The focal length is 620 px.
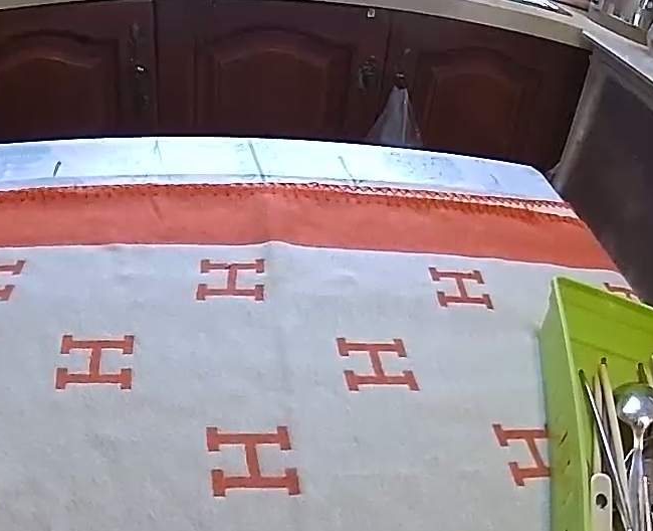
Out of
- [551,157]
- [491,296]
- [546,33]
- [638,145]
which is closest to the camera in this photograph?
[491,296]

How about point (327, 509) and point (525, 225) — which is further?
point (525, 225)

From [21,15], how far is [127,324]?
683 millimetres

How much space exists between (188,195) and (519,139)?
31.88 inches

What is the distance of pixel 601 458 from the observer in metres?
0.348

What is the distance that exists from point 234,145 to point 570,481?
435 millimetres

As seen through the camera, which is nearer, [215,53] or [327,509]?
[327,509]

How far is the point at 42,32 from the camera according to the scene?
2.722 feet

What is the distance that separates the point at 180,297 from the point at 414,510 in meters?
0.206

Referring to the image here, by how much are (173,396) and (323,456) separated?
0.303ft

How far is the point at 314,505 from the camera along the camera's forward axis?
29.8 centimetres

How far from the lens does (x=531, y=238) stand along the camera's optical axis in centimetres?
55.3

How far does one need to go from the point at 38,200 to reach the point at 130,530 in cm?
31.6

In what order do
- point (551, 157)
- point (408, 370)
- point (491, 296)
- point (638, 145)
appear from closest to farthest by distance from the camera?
point (408, 370) → point (491, 296) → point (638, 145) → point (551, 157)

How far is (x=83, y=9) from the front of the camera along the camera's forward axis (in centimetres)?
82.7

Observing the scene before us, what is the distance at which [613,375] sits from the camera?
16.57 inches

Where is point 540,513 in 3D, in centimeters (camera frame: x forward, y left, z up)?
(31.8, -12.9, -13.2)

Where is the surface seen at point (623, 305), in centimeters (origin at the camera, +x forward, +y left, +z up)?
(42.7, -22.5, -1.9)

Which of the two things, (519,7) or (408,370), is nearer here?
(408,370)

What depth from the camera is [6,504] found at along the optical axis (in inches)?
10.28

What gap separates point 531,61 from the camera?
1.033 meters

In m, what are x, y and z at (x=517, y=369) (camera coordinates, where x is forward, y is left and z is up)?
(0.409, -0.134, -0.065)

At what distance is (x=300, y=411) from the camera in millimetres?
345
